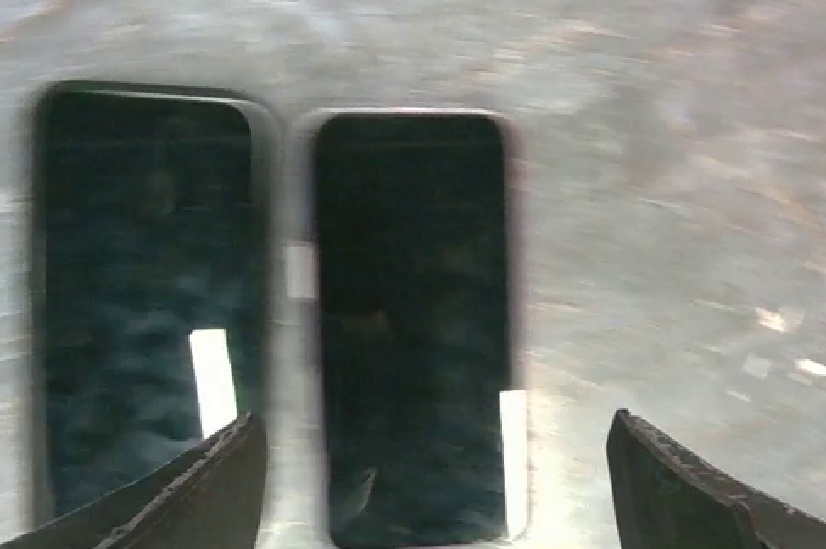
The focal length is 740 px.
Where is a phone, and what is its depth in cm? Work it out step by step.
Pixel: (148, 155)
Edge pixels: (30, 302), (264, 310)
Size in the image = √((264 − 30)² + (310 − 302)²) = 234 px
Real size ≈ 7.4 cm
Distance = focal length × real size / size in the image = 740 × 7.4 / 234 = 23.4 cm
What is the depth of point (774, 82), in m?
0.26
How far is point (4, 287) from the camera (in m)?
0.23
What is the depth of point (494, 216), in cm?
25.1
